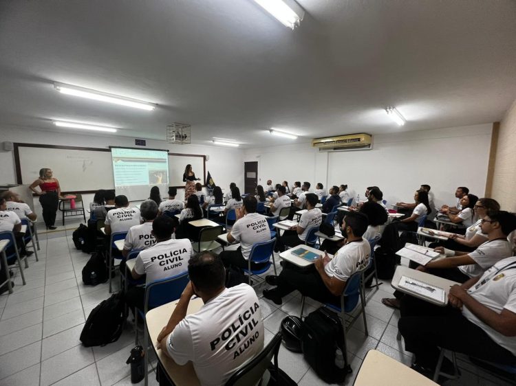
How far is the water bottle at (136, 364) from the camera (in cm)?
155.1
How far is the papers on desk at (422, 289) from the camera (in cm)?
155.0
